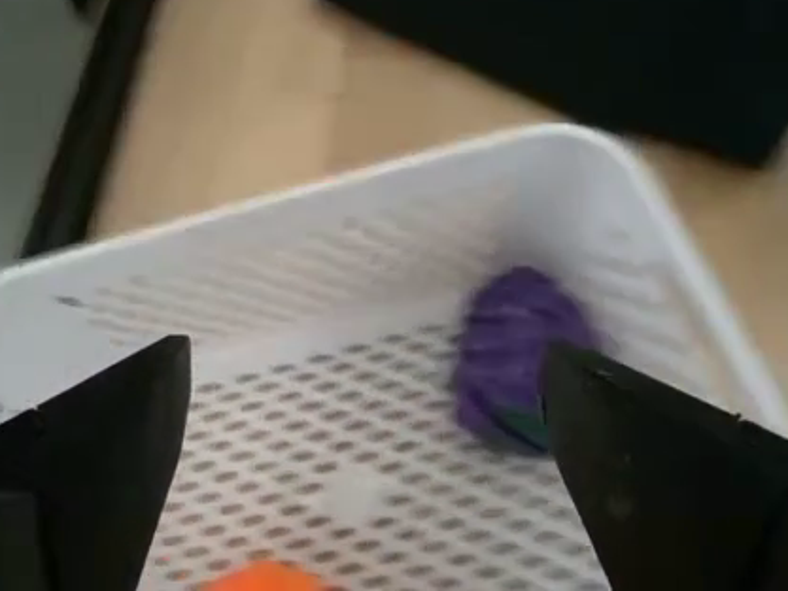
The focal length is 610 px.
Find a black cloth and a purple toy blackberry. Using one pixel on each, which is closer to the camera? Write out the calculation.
Black cloth: at (652, 17), depth ≈ 25.4 cm
Purple toy blackberry: at (522, 316), depth ≈ 18.3 cm
Comparison: 18.3 < 25.4
Closer: purple toy blackberry
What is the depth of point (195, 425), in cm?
22.6
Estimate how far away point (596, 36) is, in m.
0.258
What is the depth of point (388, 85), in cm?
27.8
